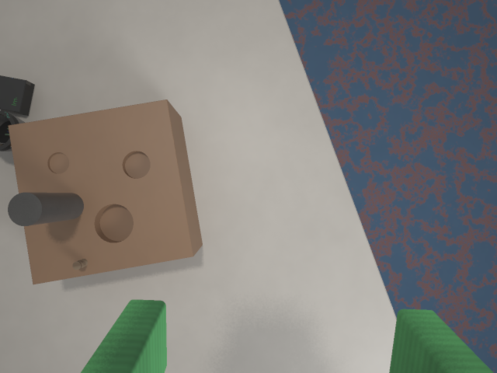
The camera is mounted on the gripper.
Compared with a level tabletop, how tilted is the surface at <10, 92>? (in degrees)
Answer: 0 deg
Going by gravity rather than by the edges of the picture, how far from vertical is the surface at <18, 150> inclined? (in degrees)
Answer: 90 deg
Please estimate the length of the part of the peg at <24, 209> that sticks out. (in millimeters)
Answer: 70 millimeters
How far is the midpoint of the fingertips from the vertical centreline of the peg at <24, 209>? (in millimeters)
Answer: 194 millimeters
